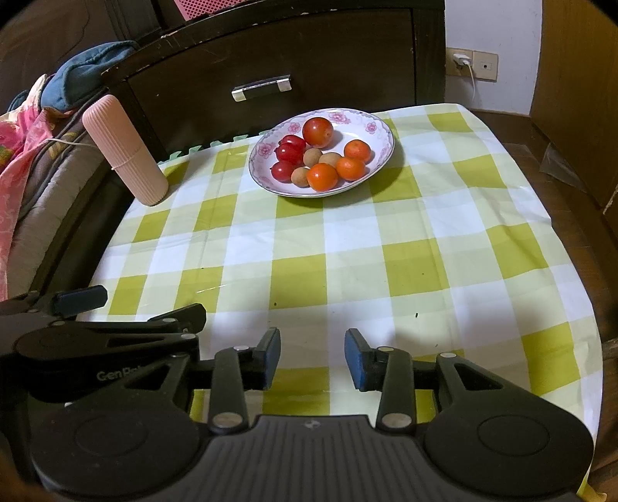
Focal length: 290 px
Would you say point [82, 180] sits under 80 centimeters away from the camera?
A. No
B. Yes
B
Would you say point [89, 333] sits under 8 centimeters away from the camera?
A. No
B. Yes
A
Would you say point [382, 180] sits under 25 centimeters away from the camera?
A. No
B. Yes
A
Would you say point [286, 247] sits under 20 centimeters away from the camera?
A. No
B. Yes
A
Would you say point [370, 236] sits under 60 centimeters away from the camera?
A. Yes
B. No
A
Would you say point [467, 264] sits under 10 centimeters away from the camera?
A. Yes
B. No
B
